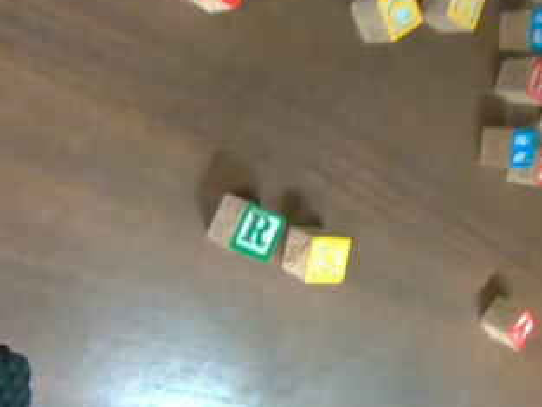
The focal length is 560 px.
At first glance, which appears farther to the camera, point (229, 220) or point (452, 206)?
point (452, 206)

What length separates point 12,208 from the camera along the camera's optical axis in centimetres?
29.9

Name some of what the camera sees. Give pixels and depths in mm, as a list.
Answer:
- yellow cube (319, 260): 366 mm

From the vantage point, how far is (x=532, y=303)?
537 mm

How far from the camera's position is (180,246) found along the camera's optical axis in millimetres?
348

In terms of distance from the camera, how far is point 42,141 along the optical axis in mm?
299

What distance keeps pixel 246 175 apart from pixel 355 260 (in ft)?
0.373

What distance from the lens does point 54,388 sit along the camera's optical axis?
1.084 feet

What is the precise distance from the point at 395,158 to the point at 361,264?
8.3 centimetres

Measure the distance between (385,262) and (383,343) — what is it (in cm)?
6.8

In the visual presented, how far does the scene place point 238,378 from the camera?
1.276 feet

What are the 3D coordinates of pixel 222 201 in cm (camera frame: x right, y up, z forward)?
(-3.0, 0.1, 35.5)

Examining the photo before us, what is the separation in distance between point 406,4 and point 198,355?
265mm

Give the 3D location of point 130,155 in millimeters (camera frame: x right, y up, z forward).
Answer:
(-79, 28, 322)

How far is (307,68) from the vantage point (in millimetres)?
365

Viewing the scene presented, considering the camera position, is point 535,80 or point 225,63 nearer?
point 225,63

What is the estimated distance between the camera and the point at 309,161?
38.0cm

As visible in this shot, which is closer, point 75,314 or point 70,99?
point 70,99
